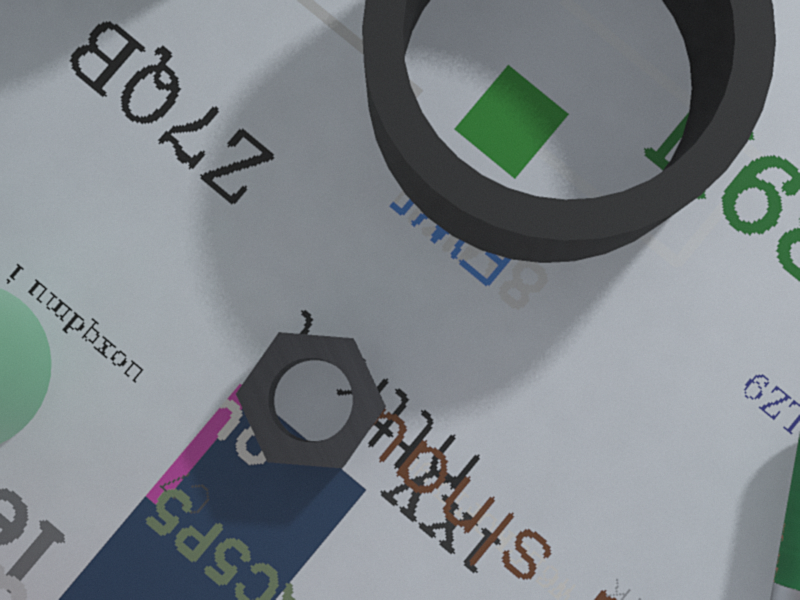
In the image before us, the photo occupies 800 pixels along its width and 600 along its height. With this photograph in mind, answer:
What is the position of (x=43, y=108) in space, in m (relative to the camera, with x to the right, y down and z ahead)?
(-0.094, -0.050, 0.366)

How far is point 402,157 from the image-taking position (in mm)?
318

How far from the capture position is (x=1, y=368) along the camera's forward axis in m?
0.315

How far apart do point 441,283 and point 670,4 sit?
0.310 ft

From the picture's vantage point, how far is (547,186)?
0.364m

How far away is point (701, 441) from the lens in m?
0.359

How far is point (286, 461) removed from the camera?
0.341 meters

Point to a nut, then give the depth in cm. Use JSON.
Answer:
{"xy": [267, 382], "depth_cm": 34.3}

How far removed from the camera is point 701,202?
0.364 metres

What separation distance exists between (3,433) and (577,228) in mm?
150

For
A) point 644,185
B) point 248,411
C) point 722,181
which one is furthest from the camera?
point 722,181

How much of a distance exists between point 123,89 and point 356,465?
4.56 inches

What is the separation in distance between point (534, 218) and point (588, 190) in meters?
0.054

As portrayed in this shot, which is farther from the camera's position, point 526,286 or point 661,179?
point 526,286

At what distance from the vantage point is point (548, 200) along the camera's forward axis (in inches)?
12.41

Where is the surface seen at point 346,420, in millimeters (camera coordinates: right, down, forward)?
(-14, 31, 359)

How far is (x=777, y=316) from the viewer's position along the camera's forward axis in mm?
361

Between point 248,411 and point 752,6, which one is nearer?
point 752,6
